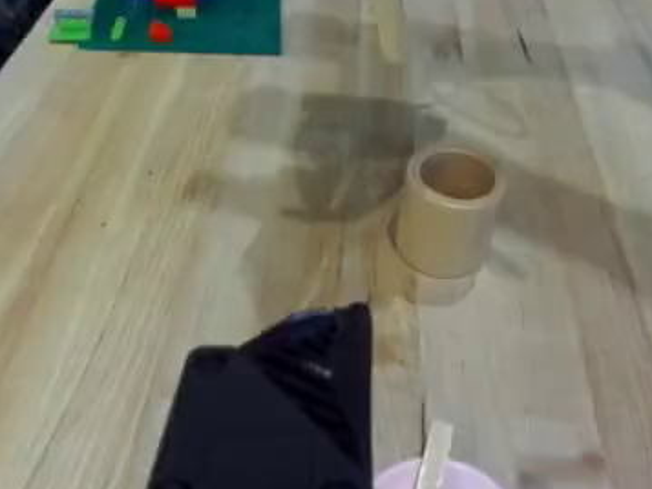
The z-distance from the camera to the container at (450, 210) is 36.0 centimeters.
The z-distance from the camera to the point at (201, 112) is 50.5 centimeters.
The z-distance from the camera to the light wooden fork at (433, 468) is 30.0 centimeters.
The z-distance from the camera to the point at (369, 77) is 55.1 centimeters.
